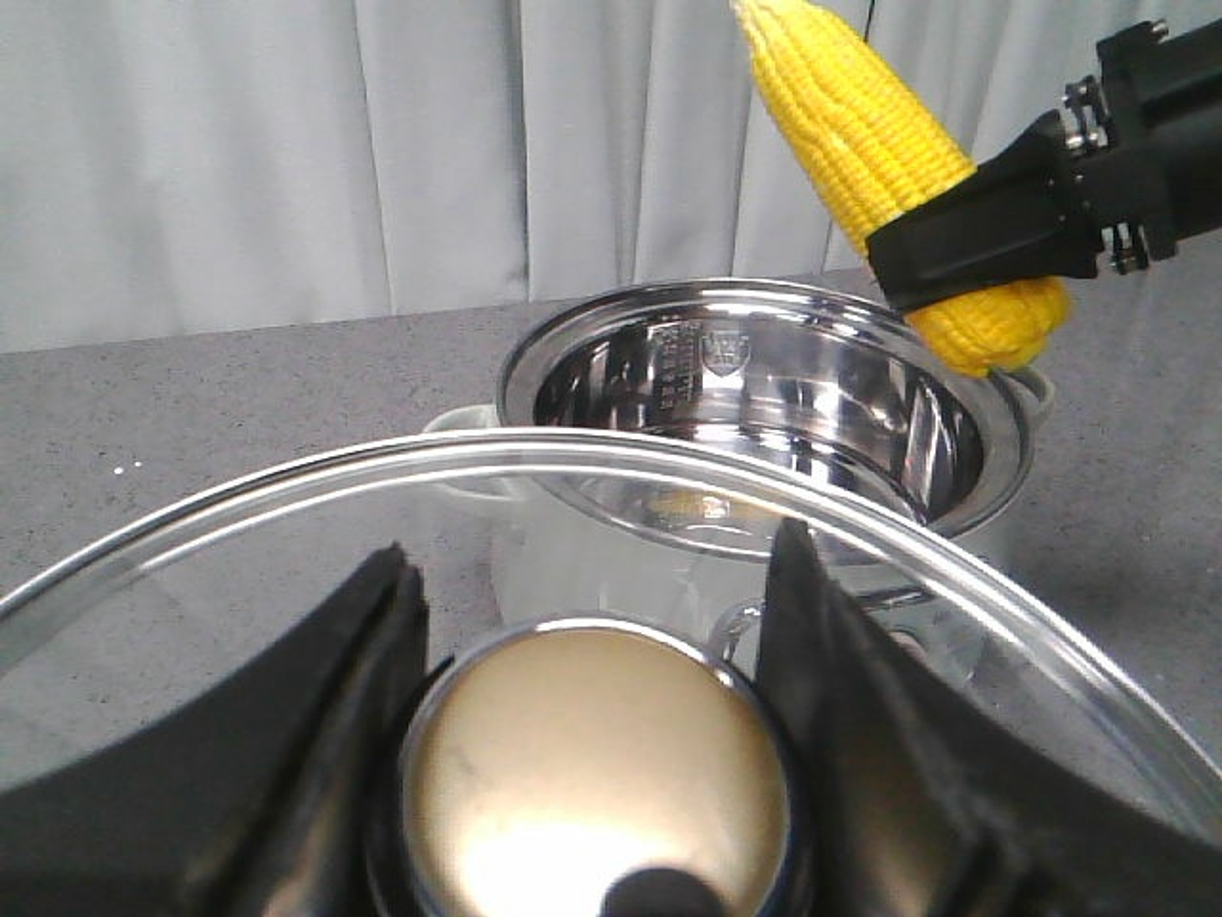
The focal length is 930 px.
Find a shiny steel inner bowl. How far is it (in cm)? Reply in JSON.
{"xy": [799, 377], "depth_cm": 52.2}
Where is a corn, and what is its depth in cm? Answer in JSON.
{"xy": [871, 148], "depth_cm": 33.9}
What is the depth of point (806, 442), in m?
0.521
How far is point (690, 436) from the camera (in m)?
0.543
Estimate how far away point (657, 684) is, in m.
0.102
